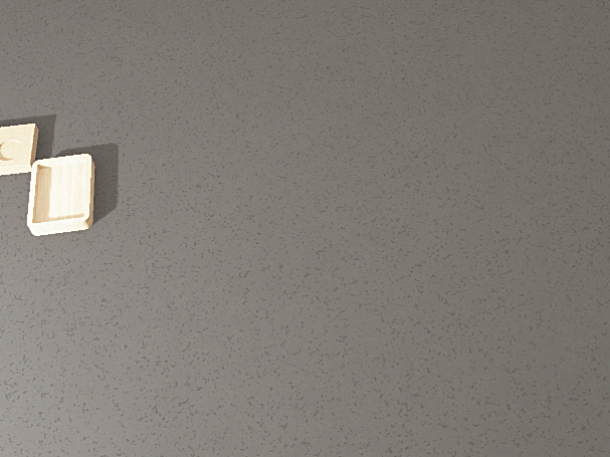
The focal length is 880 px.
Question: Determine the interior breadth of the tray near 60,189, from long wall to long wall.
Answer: Roughly 2.0 inches

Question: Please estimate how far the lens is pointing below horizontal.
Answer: Roughly 54 deg

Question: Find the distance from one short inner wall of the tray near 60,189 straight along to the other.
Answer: Roughly 3.0 inches

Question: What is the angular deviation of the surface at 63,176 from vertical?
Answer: Roughly 90 deg

